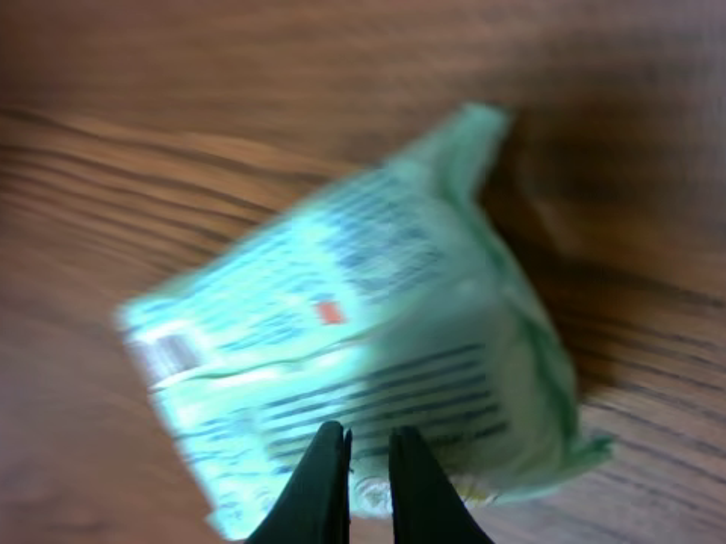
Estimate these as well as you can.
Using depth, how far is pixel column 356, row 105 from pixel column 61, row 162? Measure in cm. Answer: The distance is about 12cm.
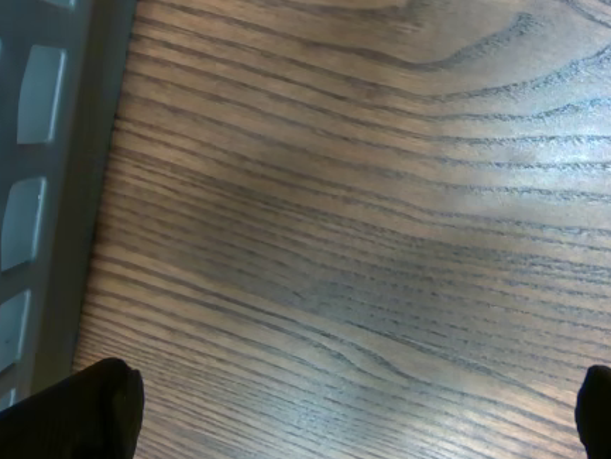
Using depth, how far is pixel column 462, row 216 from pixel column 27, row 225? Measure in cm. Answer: The distance is about 13cm.
